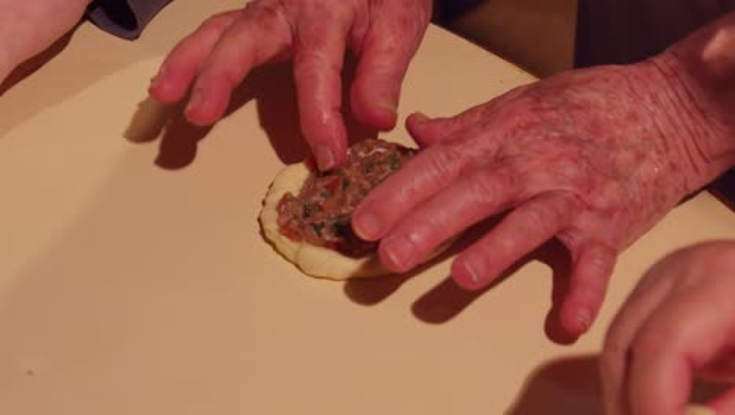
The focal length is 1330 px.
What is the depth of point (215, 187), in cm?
66.8
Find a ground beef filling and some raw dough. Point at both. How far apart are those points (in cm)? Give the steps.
Ground beef filling: pixel (340, 198), depth ≈ 65.3 cm
Raw dough: pixel (311, 252), depth ≈ 63.2 cm
Difference in the image plane ≈ 2.9 cm
Depth difference = 65.3 - 63.2 = 2.1 cm
Distance = sqrt(difference in the image plane^2 + depth difference^2) = sqrt(2.9^2 + 2.1^2) = 3.6 cm
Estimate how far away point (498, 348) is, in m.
0.605
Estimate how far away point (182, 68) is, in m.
0.681
